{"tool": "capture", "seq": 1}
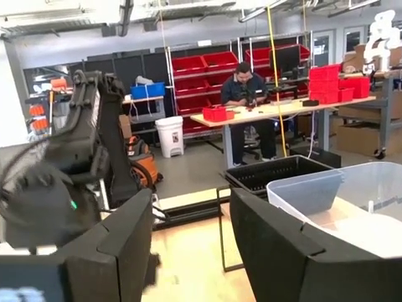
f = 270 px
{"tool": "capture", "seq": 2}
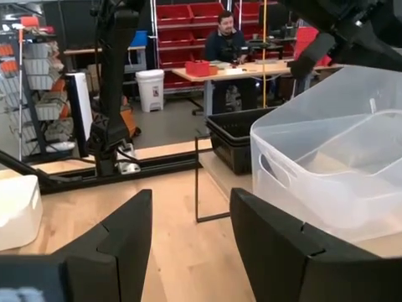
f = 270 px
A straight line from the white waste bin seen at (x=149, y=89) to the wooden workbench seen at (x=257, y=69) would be 1.6 m long.
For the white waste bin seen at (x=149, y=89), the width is 0.4 m.
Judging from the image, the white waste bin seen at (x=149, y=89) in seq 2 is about 0.5 m long.
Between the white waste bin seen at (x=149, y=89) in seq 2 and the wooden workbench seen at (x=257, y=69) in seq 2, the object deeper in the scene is the white waste bin.
